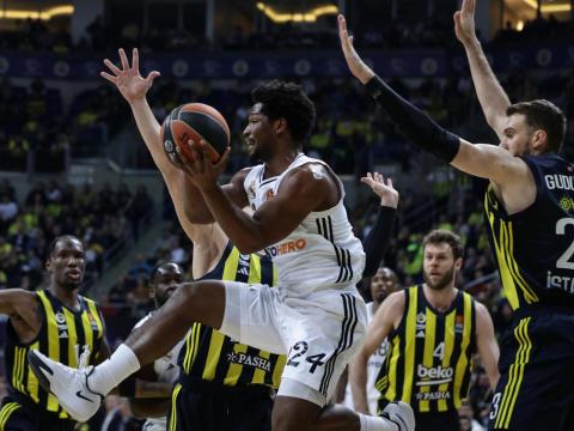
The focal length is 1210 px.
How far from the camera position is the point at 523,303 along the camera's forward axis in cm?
648

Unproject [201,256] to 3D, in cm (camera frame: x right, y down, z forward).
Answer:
(-56, 27, 800)

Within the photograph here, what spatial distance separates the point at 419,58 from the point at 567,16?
3893mm

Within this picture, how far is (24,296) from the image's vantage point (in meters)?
9.29

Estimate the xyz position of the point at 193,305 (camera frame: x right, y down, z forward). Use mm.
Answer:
(-501, 482, 6467)

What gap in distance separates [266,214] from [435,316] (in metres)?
3.24

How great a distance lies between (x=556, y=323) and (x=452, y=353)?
2936mm

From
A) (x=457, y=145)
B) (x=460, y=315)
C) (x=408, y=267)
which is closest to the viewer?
(x=457, y=145)

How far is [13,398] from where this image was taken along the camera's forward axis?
9.12 m

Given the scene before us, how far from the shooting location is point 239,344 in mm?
7296

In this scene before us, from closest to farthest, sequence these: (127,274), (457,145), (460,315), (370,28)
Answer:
(457,145), (460,315), (127,274), (370,28)

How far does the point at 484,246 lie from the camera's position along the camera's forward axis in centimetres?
2267

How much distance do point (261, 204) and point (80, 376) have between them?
1349 mm

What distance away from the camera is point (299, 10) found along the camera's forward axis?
114 ft

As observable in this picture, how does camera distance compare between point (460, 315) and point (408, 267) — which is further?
point (408, 267)

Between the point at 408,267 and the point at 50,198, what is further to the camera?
the point at 50,198

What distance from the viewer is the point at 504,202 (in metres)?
6.45

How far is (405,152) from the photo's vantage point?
93.0 ft

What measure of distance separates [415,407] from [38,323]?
2923 millimetres

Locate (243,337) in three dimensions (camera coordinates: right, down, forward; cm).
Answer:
(-24, 66, 660)

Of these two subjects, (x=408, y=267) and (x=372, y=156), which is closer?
(x=408, y=267)

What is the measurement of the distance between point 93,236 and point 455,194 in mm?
8459

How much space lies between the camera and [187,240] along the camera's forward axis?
26863mm
